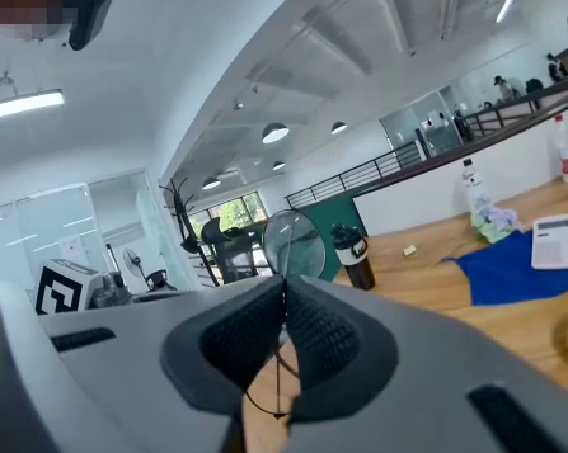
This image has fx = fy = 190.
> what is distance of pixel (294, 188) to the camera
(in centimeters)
~701cm
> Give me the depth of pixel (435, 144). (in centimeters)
~406cm
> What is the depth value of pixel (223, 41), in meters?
~1.00m
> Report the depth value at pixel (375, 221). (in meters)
~0.85m
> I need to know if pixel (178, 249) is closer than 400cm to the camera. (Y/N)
Y
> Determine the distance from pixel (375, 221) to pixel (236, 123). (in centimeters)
~472cm
